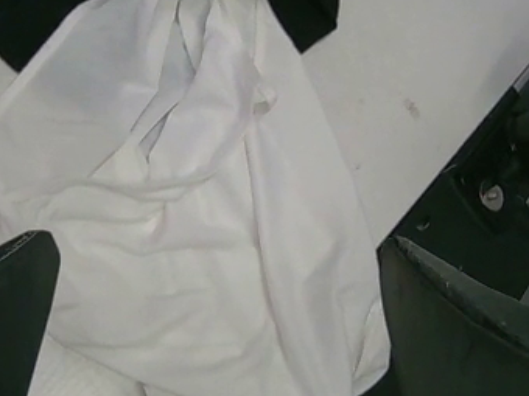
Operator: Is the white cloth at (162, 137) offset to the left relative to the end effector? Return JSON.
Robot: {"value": true}
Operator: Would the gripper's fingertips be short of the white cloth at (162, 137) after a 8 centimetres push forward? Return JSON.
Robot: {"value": true}
